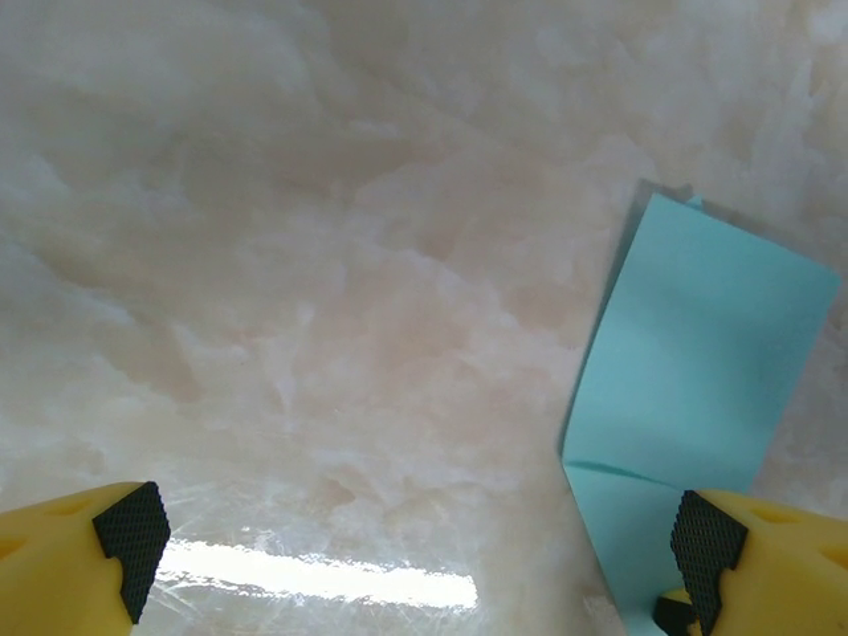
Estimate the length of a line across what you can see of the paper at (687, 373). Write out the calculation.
True size ≈ 14.2 cm
Edges: (602, 567), (748, 235)
Size in the image = sqrt((748 - 602)^2 + (567 - 235)^2) = 363 px
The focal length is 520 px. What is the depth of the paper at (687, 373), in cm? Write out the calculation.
Distance = focal length * true size / size in the image = 520 * 14.2 / 363 = 20.3 cm
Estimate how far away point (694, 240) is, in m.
0.195
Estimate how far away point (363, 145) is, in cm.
14.8
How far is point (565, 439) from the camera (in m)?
0.185
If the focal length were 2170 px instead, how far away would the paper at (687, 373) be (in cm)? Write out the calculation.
Distance = focal length * true size / size in the image = 2170 * 14.2 / 363 = 84.9 cm
